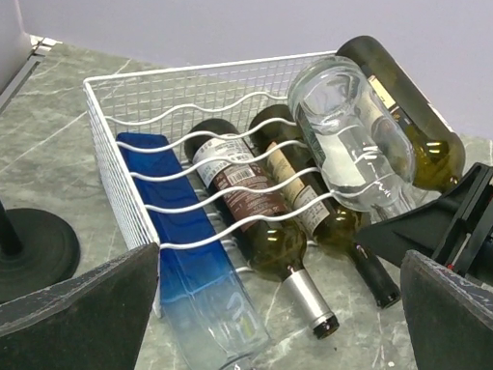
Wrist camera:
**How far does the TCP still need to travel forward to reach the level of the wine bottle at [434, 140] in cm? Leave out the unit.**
26

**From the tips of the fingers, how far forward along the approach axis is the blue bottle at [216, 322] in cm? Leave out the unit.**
7

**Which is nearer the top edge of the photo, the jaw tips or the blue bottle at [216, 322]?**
the jaw tips

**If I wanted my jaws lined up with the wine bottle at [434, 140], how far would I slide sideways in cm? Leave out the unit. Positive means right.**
16

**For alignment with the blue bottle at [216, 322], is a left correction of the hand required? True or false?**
true

